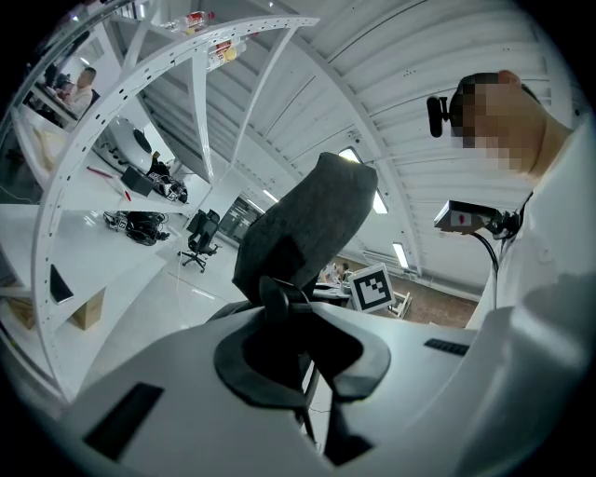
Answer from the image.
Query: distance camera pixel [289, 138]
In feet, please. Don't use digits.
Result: seven feet
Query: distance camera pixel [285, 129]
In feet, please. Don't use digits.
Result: seven feet
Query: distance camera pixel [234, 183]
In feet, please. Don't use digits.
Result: fourteen feet
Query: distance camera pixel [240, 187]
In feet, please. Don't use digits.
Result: fifteen feet
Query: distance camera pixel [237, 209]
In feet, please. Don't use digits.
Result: fourteen feet
